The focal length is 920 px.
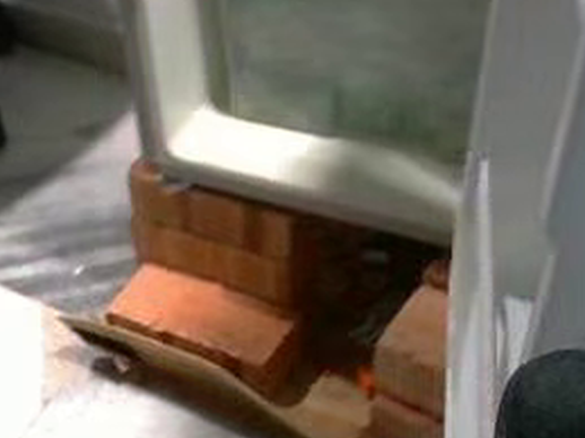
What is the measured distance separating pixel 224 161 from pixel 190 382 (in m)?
0.253

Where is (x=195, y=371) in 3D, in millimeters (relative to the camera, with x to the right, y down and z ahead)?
(-103, 162, 964)

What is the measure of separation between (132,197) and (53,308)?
7.85 inches

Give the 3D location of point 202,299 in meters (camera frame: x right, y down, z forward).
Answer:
(-0.102, 0.090, 1.028)

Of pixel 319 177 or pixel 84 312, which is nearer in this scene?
pixel 319 177

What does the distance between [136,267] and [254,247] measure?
247 mm

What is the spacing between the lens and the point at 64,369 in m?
1.044

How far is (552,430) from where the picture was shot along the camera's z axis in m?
0.091

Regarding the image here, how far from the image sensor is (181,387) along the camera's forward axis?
1018 millimetres

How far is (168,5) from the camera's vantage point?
0.877m

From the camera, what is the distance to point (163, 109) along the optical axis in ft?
3.020

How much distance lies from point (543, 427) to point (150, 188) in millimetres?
937

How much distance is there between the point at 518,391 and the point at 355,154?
839mm

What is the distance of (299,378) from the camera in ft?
3.321

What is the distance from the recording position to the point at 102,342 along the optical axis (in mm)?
1029

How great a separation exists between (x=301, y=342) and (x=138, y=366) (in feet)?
0.621

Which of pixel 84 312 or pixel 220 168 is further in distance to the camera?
pixel 84 312

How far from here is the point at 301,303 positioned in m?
1.022

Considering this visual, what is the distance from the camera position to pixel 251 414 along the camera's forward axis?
38.50 inches

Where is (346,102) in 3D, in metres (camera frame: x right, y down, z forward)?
(0.050, -0.111, 0.927)
